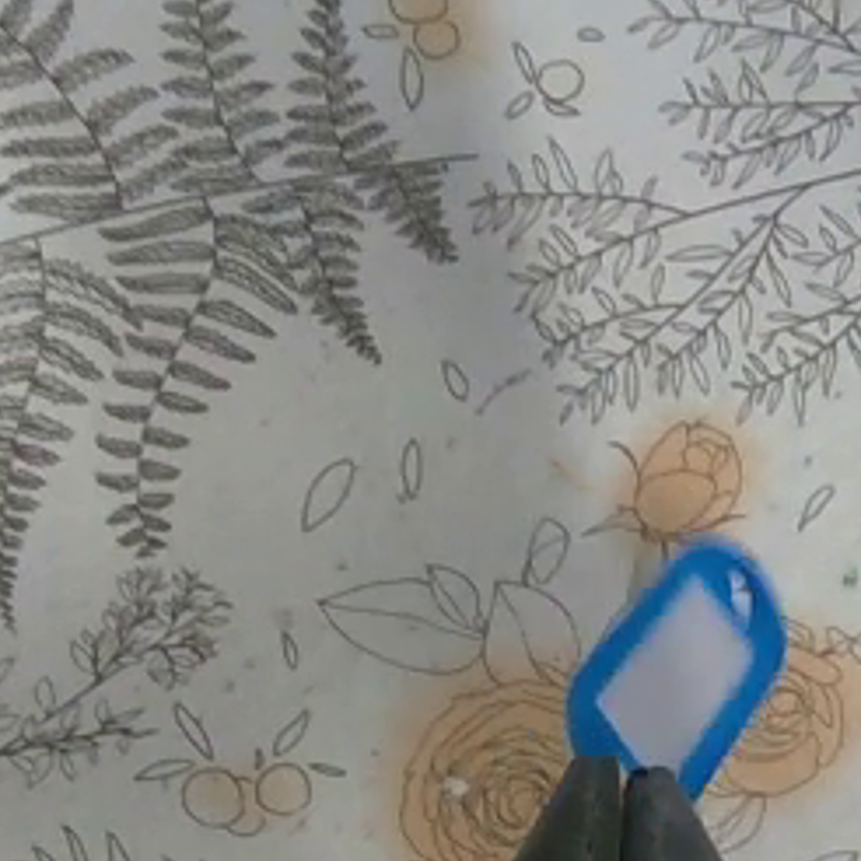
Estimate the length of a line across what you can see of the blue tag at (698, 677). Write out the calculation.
Actual size ≈ 2.7 cm
Edges: (614, 621), (754, 715)
Size in pixels = √((754 - 614)² + (715 - 621)²) = 169 px
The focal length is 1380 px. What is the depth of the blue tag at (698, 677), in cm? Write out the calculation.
Depth = focal length · actual size / size in pixels = 1380 · 2.7 / 169 = 22.0 cm
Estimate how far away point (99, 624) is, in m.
0.204
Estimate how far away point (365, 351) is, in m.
0.207
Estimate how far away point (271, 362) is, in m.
0.205
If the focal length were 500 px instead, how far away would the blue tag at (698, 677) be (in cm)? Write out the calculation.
Depth = focal length · actual size / size in pixels = 500 · 2.7 / 169 = 8.0 cm
